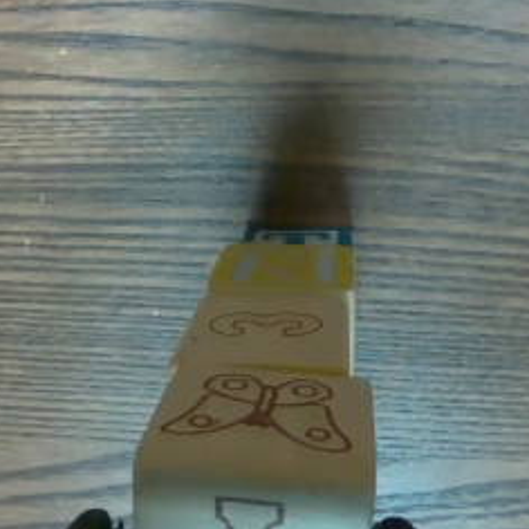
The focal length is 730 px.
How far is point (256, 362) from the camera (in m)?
0.117
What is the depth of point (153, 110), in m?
0.195
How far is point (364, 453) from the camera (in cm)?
9.3
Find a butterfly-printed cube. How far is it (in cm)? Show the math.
Pixel: (256, 447)
Edges: (136, 496), (370, 519)
Apparent size = √((370 - 136)² + (519 - 496)²) = 235 px
Actual size ≈ 2.9 cm
Distance = focal length · actual size / apparent size = 730 · 2.9 / 235 = 9.0 cm
